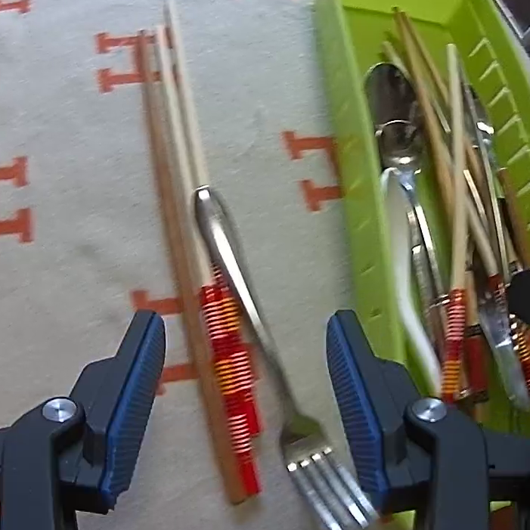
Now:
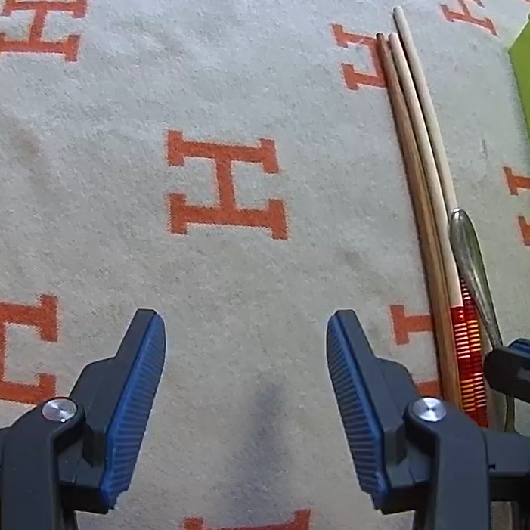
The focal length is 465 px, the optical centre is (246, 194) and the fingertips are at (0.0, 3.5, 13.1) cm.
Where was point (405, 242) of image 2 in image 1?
[148, 228]
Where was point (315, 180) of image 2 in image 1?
[58, 185]
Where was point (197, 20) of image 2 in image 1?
out of view
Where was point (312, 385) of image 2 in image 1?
[55, 367]
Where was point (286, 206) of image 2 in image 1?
[32, 213]
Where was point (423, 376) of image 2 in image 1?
[171, 358]
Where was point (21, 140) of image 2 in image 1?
out of view
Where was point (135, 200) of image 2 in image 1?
out of view
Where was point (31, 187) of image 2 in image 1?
out of view
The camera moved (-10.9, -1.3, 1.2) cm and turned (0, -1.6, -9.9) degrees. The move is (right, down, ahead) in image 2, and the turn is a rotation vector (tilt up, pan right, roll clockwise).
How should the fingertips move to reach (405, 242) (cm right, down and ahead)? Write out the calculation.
Same point in image 1: (148, 228)
Lens distortion: small
Without the rotation = (148, 228) rotated by (0, 1.6, 9.9) degrees = (157, 212)
Shift in x = 157 - 405 = -248 px
Pixels from centre = 157 - 246 = -89 px
Depth = (focal length * move right - pixels from centre * move ahead) / shift = (465 * (-10.9) - (-89) * 1.2) / (-248) = (-5068.5 - (-106.8)) / (-248) = -4961.7 / (-248) = 20.0 cm
Right of the camera: about 7.1 cm
Down from the camera: about 2.2 cm
Offset = (right, down, depth) - fingertips = (7.1, 2.2, 20.0) - (0.0, 3.5, 13.1) = (7.1, -1.3, 6.9) cm
Is that point where the fingertips would close? no
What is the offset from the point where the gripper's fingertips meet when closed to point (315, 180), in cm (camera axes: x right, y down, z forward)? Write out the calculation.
Same point in image 1: (58, 185)
Lens distortion: significant, but it mostly cancels in the depth
Without the rotation = (58, 185) rotated by (0, 1.6, 9.9) degrees = (77, 154)
Shift in x = 77 - 315 = -238 px
Pixels from centre = 77 - 246 = -169 px
Depth = (focal length * move right - pixels from centre * move ahead) / shift = (465 * (-10.9) - (-169) * 1.2) / (-238) = (-5068.5 - (-202.8)) / (-238) = -4865.7 / (-238) = 20.4 cm
Right of the camera = (x - centre x) * depth / focal length = (315 - 246) * 20.4 / 465 = 3.0 cm
Down from the camera = (y - centre y) * depth / focal length = (180 - 194) * 20.4 / 465 = -0.6 cm
Offset = (right, down, depth) - fingertips = (3.0, -0.6, 20.4) - (0.0, 3.5, 13.1) = (3.0, -4.1, 7.3) cm
Is that point where the fingertips would close? no
